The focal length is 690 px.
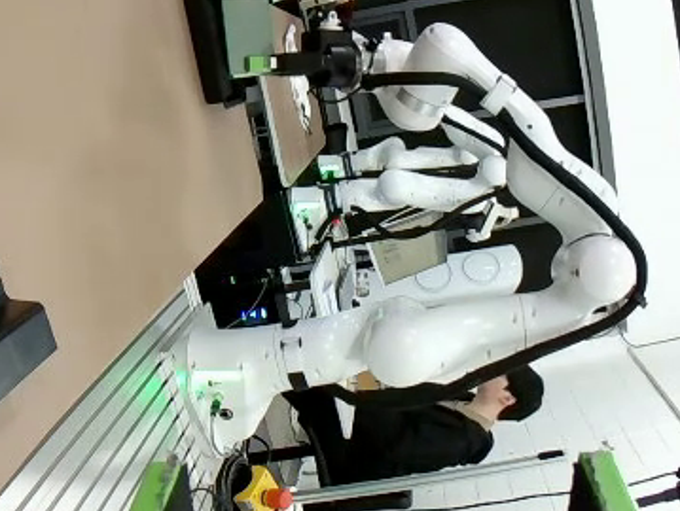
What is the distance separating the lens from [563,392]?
181.16 inches

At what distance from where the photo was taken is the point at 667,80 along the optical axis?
4372 millimetres

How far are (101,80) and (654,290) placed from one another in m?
5.009

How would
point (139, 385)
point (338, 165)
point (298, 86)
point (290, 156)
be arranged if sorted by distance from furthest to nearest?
point (338, 165) > point (298, 86) > point (290, 156) > point (139, 385)

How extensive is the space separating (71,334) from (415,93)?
2.510ft

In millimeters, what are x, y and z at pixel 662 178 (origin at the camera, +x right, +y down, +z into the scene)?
(2328, -574, 4593)

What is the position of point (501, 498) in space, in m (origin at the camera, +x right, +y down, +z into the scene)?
(0.901, 1.379, 3.646)

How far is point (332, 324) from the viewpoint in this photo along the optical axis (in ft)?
3.528

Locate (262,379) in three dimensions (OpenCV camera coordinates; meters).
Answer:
(-0.123, 0.194, 1.063)

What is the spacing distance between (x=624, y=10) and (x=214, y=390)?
4.300 m

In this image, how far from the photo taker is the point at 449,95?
1092mm

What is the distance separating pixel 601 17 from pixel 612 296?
3960 millimetres

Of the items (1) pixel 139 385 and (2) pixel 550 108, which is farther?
(2) pixel 550 108

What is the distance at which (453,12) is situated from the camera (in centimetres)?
469.9

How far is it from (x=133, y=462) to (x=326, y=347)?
1.175 ft

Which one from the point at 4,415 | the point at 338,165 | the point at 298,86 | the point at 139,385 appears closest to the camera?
the point at 4,415

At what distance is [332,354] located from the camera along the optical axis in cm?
106.0

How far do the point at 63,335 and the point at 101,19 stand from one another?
12.66 inches

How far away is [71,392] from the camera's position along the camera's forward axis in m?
0.462

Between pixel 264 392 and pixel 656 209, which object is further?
pixel 656 209

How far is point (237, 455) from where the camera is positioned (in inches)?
45.62

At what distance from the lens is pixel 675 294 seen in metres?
4.841

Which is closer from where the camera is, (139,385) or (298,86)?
(139,385)
